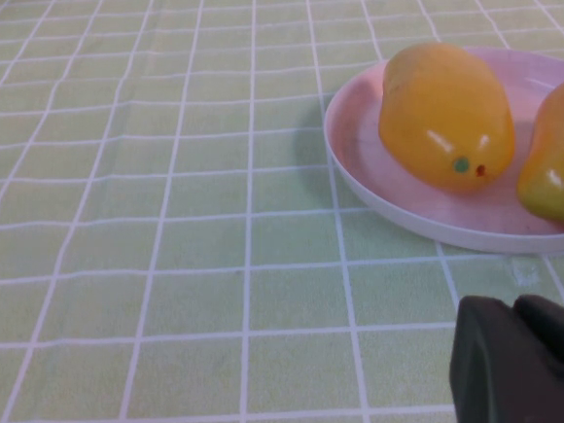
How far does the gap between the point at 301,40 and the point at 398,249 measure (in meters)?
0.246

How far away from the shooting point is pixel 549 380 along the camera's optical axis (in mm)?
80

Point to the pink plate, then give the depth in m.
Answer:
[379,198], 0.298 m

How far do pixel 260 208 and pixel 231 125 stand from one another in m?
0.088

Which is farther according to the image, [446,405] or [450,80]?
[450,80]

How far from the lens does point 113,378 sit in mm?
254

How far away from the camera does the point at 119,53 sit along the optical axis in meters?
0.485

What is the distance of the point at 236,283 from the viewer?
290 mm

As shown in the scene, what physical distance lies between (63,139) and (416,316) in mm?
261

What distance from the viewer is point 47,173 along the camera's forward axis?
368 millimetres

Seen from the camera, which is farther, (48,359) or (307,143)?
(307,143)

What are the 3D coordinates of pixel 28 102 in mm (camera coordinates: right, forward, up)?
(-186, 434, 80)

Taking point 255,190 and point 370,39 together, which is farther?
point 370,39

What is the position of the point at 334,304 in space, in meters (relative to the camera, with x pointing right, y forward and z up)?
(0.025, 0.277, -0.044)

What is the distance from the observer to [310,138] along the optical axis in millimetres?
379

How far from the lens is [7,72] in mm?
473

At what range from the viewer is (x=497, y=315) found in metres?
0.097

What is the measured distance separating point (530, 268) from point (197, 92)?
25.8 cm
